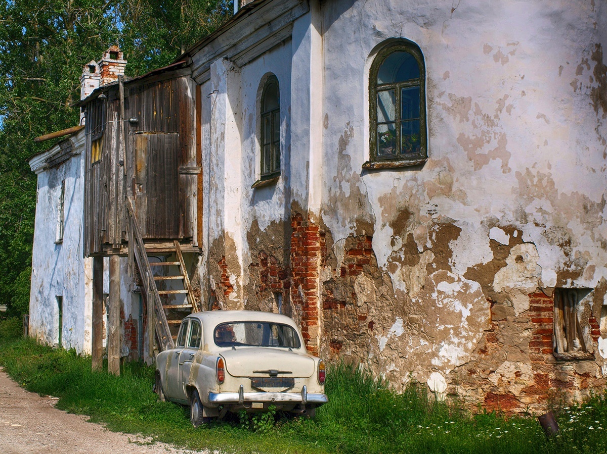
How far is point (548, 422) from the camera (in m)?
7.68
